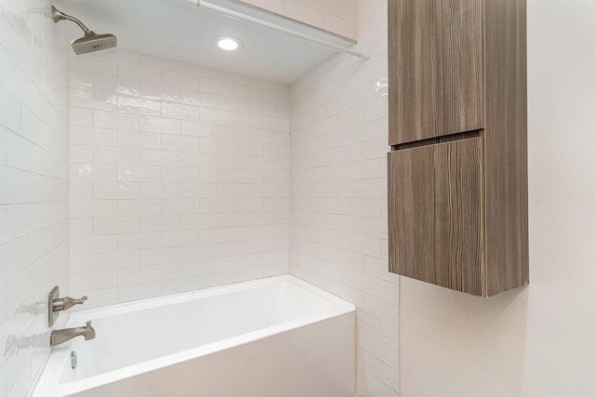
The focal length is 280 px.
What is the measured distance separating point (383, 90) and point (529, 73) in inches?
28.1

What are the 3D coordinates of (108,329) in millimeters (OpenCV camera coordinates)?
(-1200, 832, 1806)

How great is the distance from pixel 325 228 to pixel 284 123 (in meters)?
1.05

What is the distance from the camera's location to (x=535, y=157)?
1.06 m

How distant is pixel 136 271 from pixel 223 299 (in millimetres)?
659

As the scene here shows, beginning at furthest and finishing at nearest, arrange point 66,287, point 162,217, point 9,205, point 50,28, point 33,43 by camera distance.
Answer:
point 162,217
point 66,287
point 50,28
point 33,43
point 9,205

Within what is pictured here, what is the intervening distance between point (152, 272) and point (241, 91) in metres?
1.57

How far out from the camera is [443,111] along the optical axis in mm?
990

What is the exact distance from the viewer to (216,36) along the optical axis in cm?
179

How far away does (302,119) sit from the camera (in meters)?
2.42

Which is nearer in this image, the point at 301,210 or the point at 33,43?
the point at 33,43

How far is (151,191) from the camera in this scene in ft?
6.73

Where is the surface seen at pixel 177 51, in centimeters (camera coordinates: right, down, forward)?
(-83, -102, 197)

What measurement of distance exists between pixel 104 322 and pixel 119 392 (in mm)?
765

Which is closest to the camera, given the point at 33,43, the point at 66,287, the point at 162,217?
the point at 33,43

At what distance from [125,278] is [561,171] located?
2418 mm

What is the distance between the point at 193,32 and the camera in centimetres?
174

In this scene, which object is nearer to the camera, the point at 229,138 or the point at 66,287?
the point at 66,287

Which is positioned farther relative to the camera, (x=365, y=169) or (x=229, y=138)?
(x=229, y=138)

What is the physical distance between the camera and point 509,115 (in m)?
1.00

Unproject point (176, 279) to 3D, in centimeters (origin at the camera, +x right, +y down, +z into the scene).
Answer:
(-91, 61, 214)

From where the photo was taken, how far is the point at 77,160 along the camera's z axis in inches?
71.8

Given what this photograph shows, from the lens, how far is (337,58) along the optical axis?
79.4 inches
